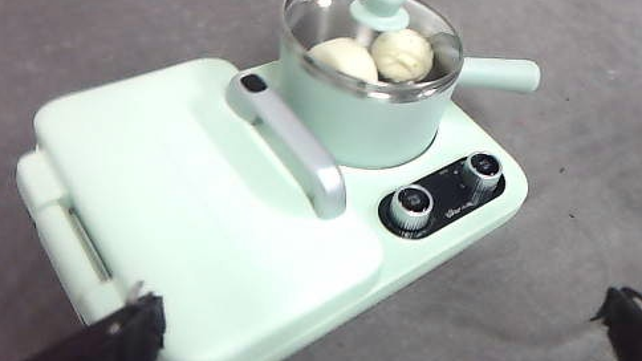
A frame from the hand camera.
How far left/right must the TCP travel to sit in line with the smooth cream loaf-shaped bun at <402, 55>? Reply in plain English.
The left-right offset of the smooth cream loaf-shaped bun at <402, 55> with respect to the end effector is 0.4 inches right.
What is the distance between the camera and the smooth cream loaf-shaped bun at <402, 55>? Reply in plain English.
The smooth cream loaf-shaped bun at <402, 55> has a depth from the camera of 20.1 inches.
